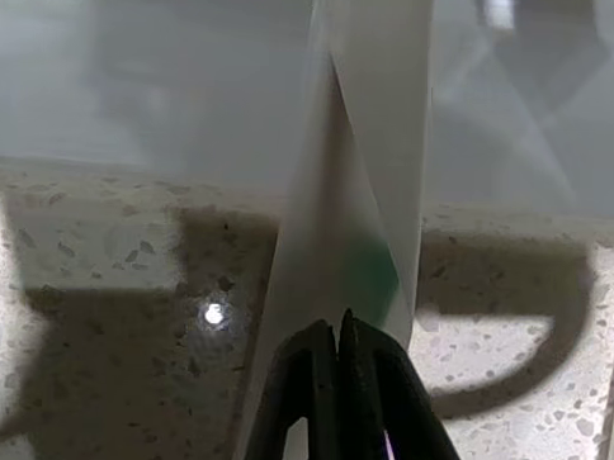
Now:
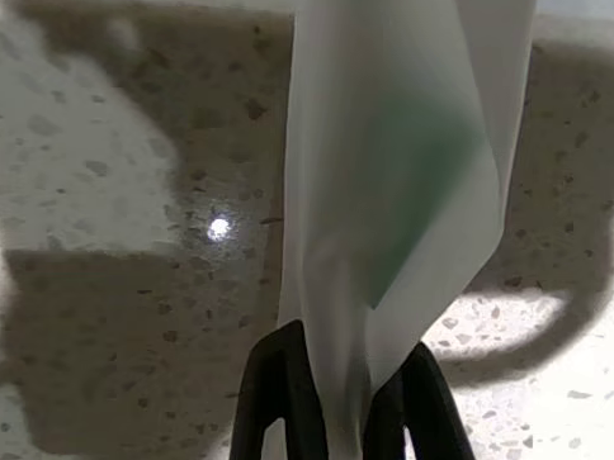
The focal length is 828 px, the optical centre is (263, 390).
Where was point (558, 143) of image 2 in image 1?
[475, 309]
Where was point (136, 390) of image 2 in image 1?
out of view
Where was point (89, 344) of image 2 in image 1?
out of view
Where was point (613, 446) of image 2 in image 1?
out of view
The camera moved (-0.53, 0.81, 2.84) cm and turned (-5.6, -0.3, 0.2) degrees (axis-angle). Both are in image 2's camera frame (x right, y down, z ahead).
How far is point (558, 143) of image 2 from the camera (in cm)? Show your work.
In image 1: (475, 309)
Lens distortion: small
Corrected for the turn = (475, 309) rotated by (5.6, 0.3, -0.2) degrees = (482, 225)
Parallax in y = 225 - 143 = 82 px
Pixels from centre = 225 - 390 = -165 px
Depth = (focal length · move down - pixels from centre · move ahead) / parallax = (828 · 0.81 - (-165) · 2.84) / 82 = (670.68 - (-468.6)) / 82 = 1139.28 / 82 = 13.9 cm
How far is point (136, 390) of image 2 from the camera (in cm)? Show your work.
In image 1: out of view, so can't triangulate
Estimated depth ≈ 17.9 cm
